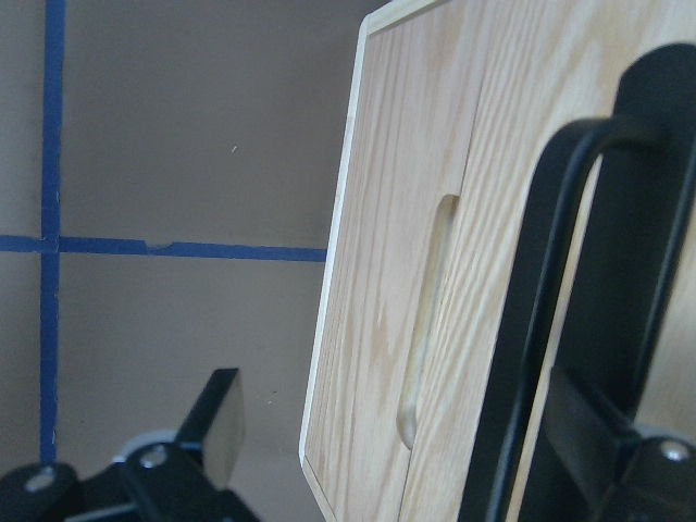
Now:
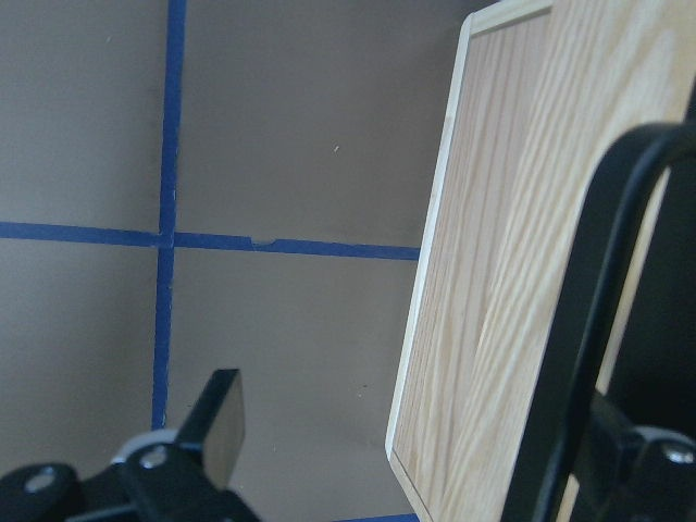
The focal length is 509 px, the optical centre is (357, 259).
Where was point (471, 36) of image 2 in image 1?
[368, 36]
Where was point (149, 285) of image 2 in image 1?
[32, 293]
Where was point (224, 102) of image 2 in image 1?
[110, 99]
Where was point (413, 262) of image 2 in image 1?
[319, 263]
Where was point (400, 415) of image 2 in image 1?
[311, 420]
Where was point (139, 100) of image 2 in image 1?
[14, 96]
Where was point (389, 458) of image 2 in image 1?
[302, 464]
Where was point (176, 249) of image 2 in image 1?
[62, 254]
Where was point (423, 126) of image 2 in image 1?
[324, 126]
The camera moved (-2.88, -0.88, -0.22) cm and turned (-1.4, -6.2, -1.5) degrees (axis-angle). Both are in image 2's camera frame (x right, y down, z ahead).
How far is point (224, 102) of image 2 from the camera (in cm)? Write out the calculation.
Match in image 1: (110, 99)
Lens distortion: small
Corrected for the turn = (110, 99) rotated by (1.4, 6.2, 1.5) degrees = (177, 87)
Parallax in x = 177 - 224 = -47 px
Pixels from centre = 177 - 357 = -180 px
Depth = (focal length * move right - pixels from centre * move ahead) / parallax = (509 * (-2.88) - (-180) * (-0.22)) / (-47) = (-1465.92 - 39.6) / (-47) = -1505.52 / (-47) = 32.0 cm
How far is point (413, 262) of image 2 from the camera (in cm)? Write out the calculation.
Match in image 1: (319, 263)
Lens distortion: small
Corrected for the turn = (319, 263) rotated by (1.4, 6.2, 1.5) degrees = (374, 250)
Parallax in x = 374 - 413 = -39 px
Pixels from centre = 374 - 357 = 17 px
Depth = (focal length * move right - pixels from centre * move ahead) / parallax = (509 * (-2.88) - 17 * (-0.22)) / (-39) = (-1465.92 - (-3.74)) / (-39) = -1462.18 / (-39) = 37.5 cm
